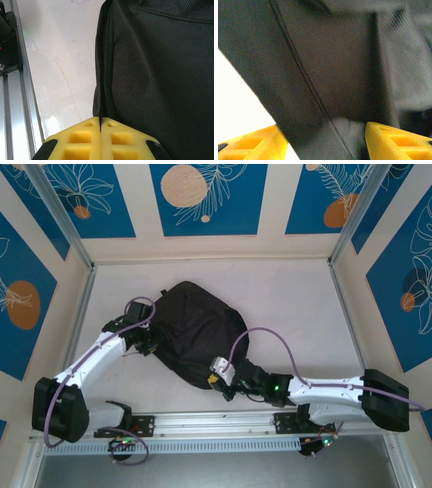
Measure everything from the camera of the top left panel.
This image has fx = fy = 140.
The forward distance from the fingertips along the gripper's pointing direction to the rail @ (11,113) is 0.093m.
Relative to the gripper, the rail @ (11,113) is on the left.
